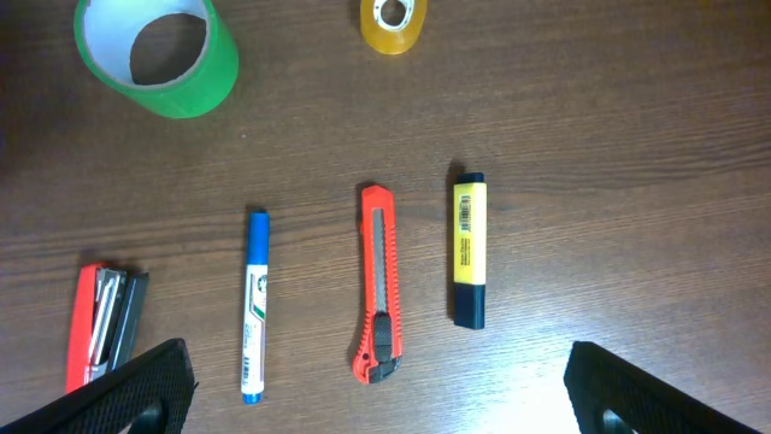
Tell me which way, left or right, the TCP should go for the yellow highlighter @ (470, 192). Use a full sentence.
To bring the tool in line with the yellow highlighter @ (470, 192), nudge it right.

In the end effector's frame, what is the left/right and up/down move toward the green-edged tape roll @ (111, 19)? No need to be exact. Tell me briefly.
The gripper should go 19 cm left and 8 cm up.

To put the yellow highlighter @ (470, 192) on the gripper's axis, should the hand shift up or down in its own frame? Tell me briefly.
Move down.

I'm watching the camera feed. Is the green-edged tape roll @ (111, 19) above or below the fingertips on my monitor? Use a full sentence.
The green-edged tape roll @ (111, 19) appears above the fingertips in the picture.

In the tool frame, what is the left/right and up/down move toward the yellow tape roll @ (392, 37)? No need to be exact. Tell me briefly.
Move the gripper 1 cm right and 7 cm up.

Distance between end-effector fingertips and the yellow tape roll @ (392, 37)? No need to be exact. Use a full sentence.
The yellow tape roll @ (392, 37) lies roughly 27 cm from the fingertips.

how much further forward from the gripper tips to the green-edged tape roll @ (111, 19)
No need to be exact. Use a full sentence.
The approach depth from the fingertips to the green-edged tape roll @ (111, 19) is about 23 cm.

